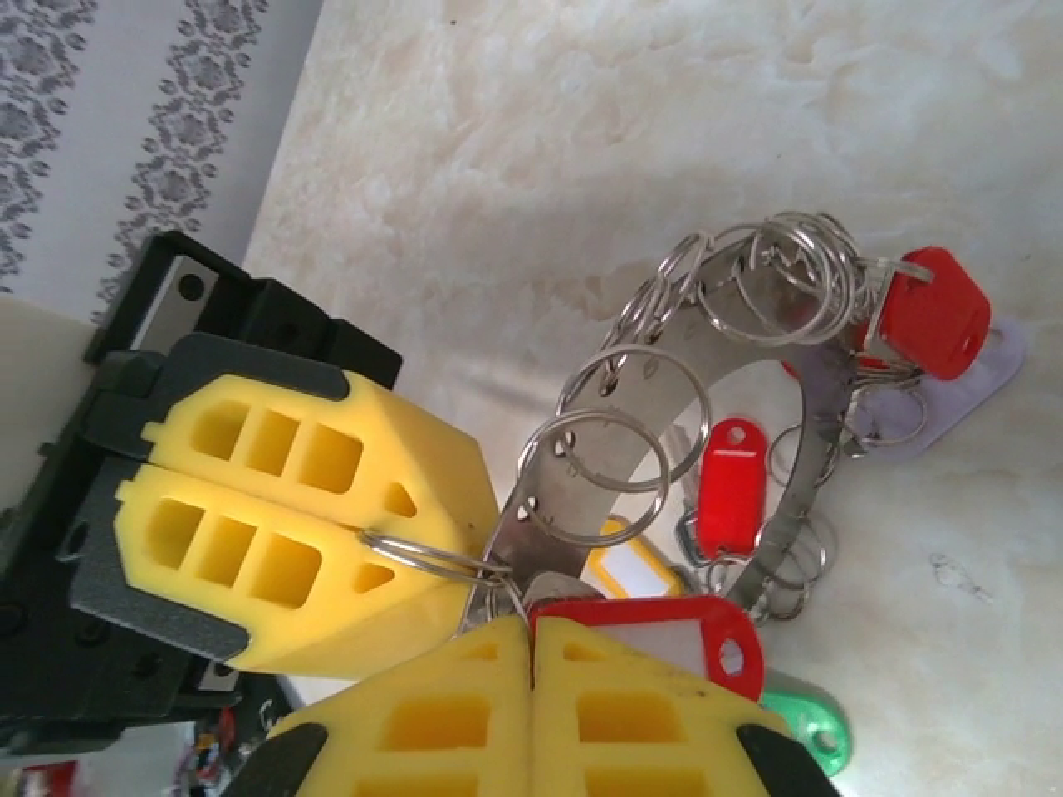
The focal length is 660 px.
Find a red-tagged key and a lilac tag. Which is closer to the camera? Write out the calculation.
Red-tagged key: pixel (733, 464), depth ~ 21.5 cm
Lilac tag: pixel (887, 410), depth ~ 19.2 cm
Comparison: 19.2 < 21.5
Answer: lilac tag
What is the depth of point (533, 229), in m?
0.329
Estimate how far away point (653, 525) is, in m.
0.242
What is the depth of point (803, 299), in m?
0.121
